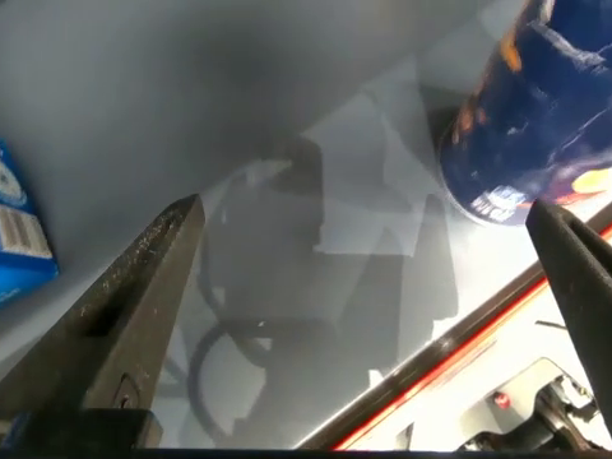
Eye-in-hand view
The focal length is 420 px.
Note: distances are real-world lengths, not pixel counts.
A straight line from pixel x=437, y=149 to pixel x=548, y=432 would be 76.4 cm long.
The distance from the camera to pixel x=514, y=432 exceeds that to pixel x=110, y=36 by 50.2 cm.
Of pixel x=437, y=149 and pixel x=128, y=272, the one in front from the camera's view is pixel x=128, y=272.
Looking through the camera, pixel x=346, y=156 is about 20.5 cm away.
In the real scene, pixel x=110, y=36 and pixel x=346, y=156 are separated by 14.2 cm, point to point.
The depth of pixel x=548, y=432 is 72.2 cm.
